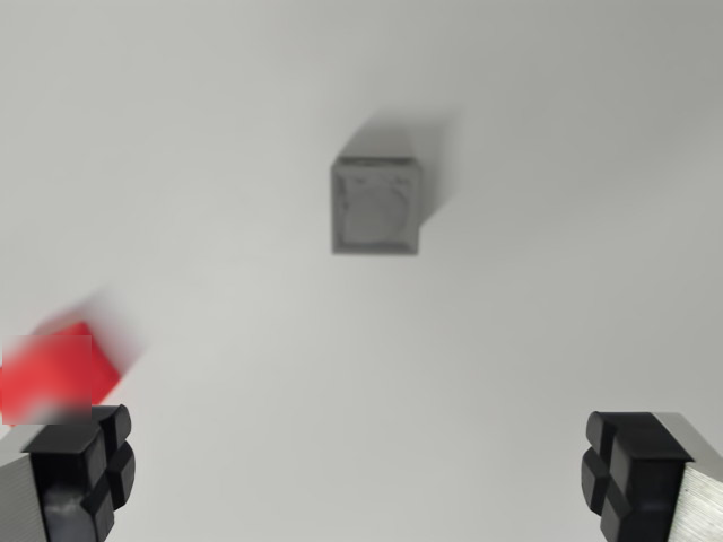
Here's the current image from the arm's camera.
Measured from the camera, pixel <583, 167> is 385 mm away.
A straight line from pixel <76, 96> to pixel <418, 313> would be 271 mm long.
As far as I can tell, pixel <624, 307> is 413 mm from the camera.
Measured in 3D, the distance from pixel <414, 451> to pixel <668, 25> is 343 mm.
